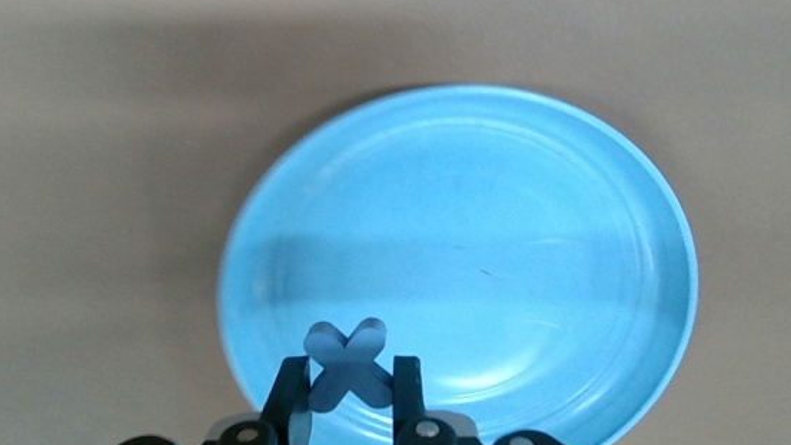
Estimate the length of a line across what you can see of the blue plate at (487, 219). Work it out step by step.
True span ≈ 18.7 cm
Opposite edges: (237, 224), (696, 296)
Span in the image = sqrt((696 - 237)^2 + (296 - 224)^2) = 465 px
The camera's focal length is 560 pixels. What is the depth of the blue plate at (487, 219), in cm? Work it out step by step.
Depth = focal length * true span / span in the image = 560 * 18.7 / 465 = 22.5 cm
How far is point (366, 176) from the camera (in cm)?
22.5
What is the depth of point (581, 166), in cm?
22.3
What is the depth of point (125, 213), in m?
0.240
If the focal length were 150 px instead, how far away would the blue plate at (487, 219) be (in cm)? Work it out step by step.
Depth = focal length * true span / span in the image = 150 * 18.7 / 465 = 6.0 cm
